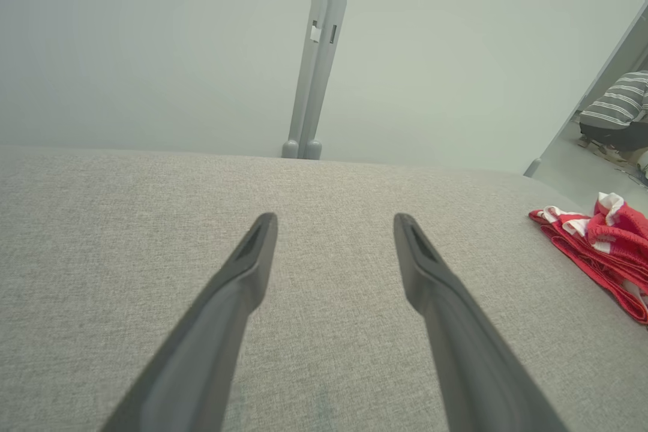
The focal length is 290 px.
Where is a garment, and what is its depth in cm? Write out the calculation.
Location: (634, 96)
Endpoints: (619, 78), (627, 126)
Span in pixels = √((627 - 619)² + (126 - 78)²) = 49 px
Physical span ≈ 37.6 cm
Depth = focal length · physical span / span in pixels = 290 · 37.6 / 49 = 222.5 cm
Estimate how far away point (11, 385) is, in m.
0.13
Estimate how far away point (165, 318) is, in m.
0.17
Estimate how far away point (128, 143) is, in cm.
56.9
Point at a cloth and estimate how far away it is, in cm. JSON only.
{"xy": [639, 261], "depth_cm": 28.7}
